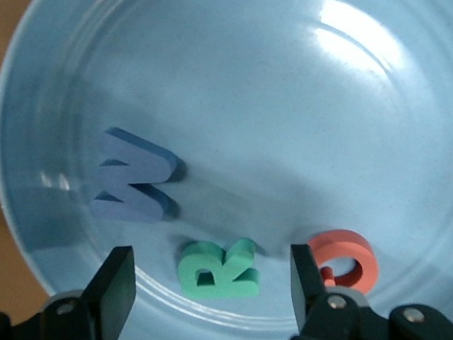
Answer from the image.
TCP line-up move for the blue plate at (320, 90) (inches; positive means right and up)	[2, 3]
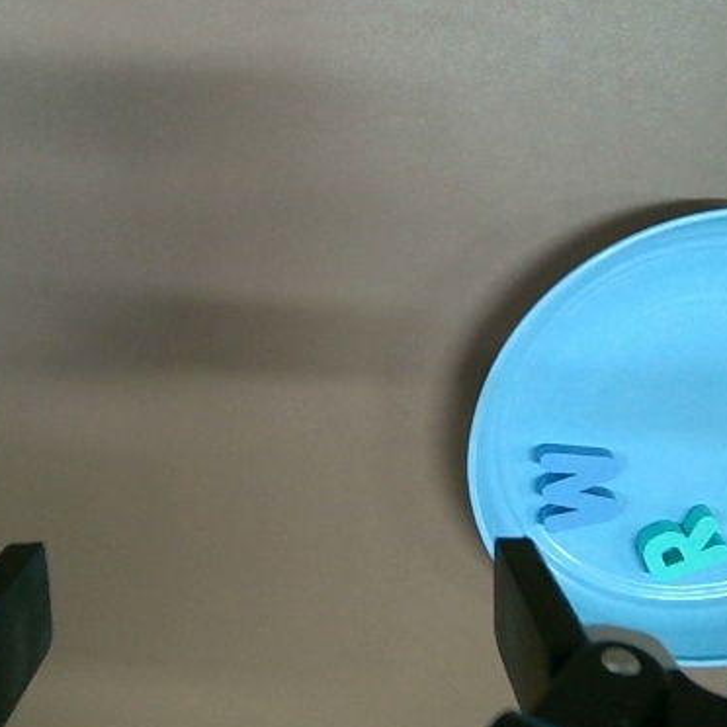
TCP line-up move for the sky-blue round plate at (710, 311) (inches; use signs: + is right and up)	[6, 1]
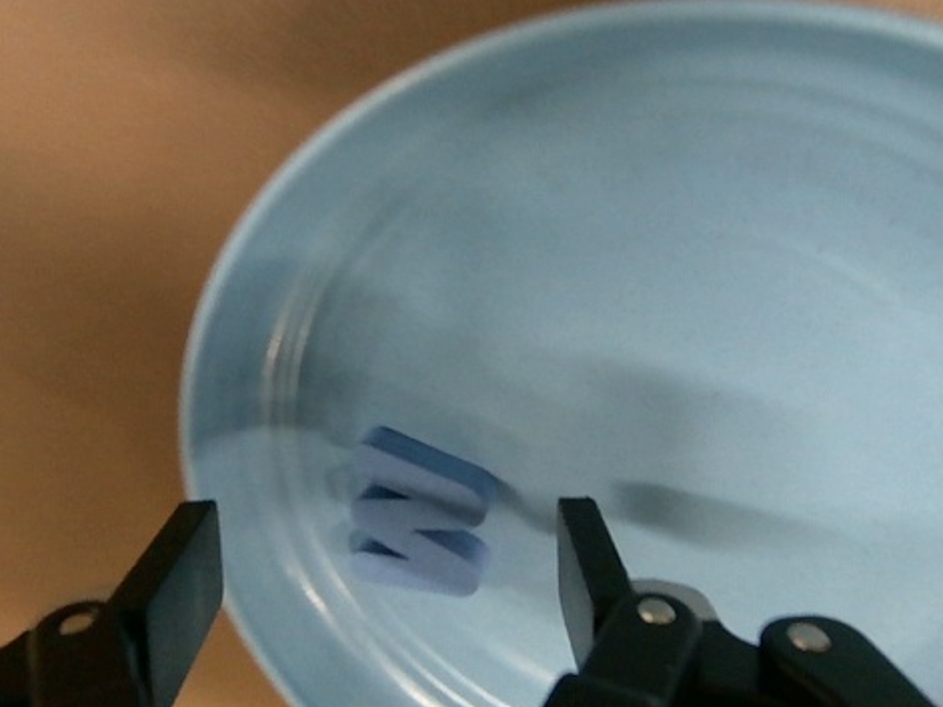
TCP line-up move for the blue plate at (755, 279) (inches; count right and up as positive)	[3, 2]
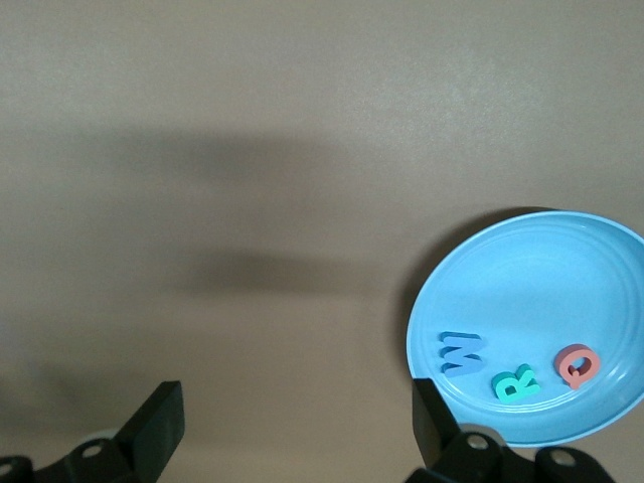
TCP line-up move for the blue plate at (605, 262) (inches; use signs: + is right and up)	[9, 1]
